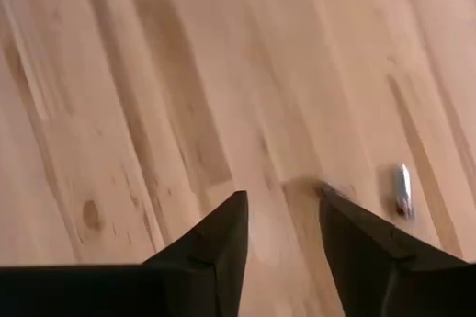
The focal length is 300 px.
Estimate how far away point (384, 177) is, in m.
0.298
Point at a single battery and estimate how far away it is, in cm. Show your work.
Pixel: (402, 190)
Opposite edges: (400, 165), (405, 217)
Size in the image = sqrt((405 - 400)^2 + (217 - 165)^2) = 52 px
Physical size ≈ 5.2 cm
Depth = focal length * physical size / size in the image = 300 * 5.2 / 52 = 30.0 cm
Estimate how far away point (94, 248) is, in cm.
30.7
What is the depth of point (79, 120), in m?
0.309
